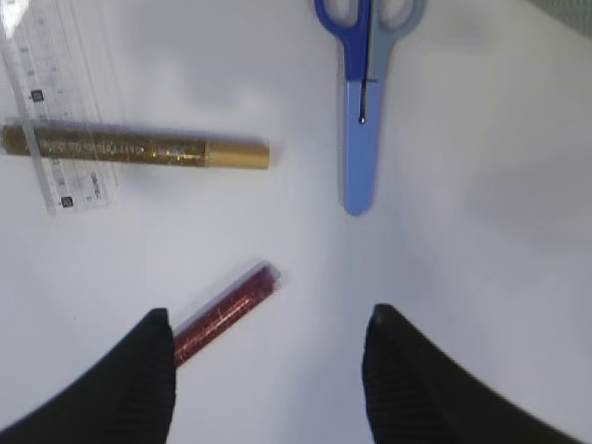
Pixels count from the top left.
How much does the wrist need to advance for the fingertips to be even with the red glue pen?
roughly 4.9 inches

how far from the blue scissors are the gripper tips right now
roughly 6.5 inches

Should the jaws be shifted right to match up with the red glue pen? Reply YES or NO.
NO

